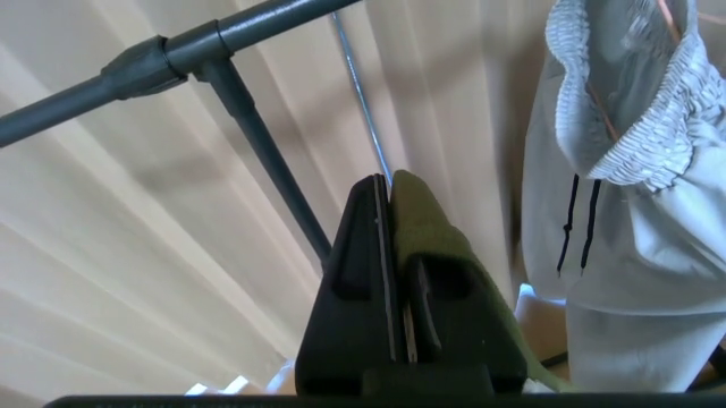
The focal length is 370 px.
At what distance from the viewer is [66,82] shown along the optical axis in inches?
16.97

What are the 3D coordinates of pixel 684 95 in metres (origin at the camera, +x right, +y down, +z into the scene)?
(0.206, -0.070, 0.231)

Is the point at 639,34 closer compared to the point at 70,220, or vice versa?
the point at 639,34

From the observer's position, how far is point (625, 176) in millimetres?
259

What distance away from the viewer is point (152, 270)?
756 millimetres

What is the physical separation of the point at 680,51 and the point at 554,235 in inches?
13.29

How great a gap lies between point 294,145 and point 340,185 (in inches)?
4.90

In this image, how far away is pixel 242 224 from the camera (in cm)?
72.3

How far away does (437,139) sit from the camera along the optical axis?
66.3 centimetres

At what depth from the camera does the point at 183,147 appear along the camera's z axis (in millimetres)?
570

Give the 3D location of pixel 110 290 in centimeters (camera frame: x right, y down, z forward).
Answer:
(-53.1, 18.2, 77.1)

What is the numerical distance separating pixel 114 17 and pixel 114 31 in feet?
0.05

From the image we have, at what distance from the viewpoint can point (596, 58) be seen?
35.6 centimetres

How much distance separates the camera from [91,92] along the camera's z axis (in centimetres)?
24.3

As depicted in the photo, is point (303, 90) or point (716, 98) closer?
point (716, 98)

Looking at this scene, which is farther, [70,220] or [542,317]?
[542,317]

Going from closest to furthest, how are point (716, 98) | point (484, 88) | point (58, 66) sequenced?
1. point (716, 98)
2. point (58, 66)
3. point (484, 88)

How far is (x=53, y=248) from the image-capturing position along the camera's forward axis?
64.6cm

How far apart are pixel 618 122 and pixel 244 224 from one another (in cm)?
61.8

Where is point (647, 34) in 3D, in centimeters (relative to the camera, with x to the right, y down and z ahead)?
(21.6, -12.9, 27.4)

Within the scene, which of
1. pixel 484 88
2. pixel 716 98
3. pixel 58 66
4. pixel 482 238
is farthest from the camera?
pixel 482 238

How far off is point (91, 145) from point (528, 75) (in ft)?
2.21

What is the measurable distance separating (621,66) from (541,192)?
25.1 cm
